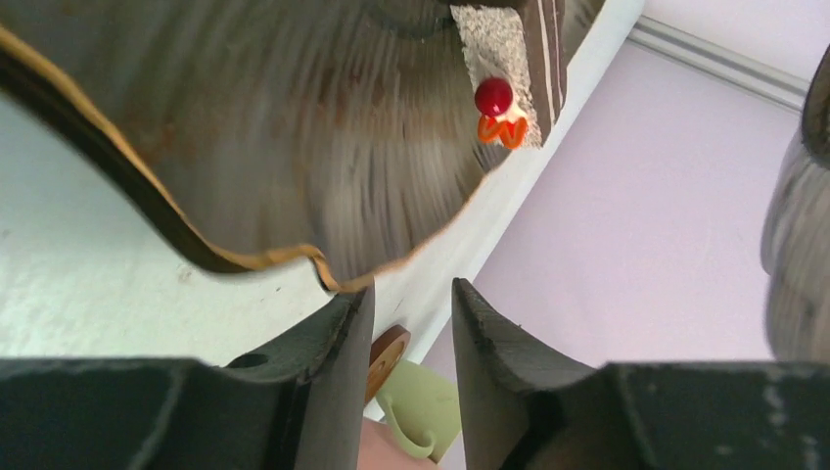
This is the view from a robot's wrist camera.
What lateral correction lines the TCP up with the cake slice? That's 3.1 cm to the right.
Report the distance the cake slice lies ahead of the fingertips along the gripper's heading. Roughly 5.2 cm ahead of the tips.
